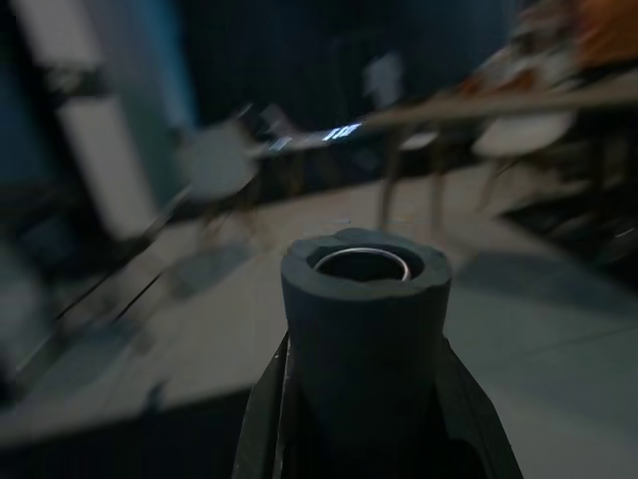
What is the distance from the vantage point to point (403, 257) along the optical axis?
80mm

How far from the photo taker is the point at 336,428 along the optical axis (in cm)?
7.3
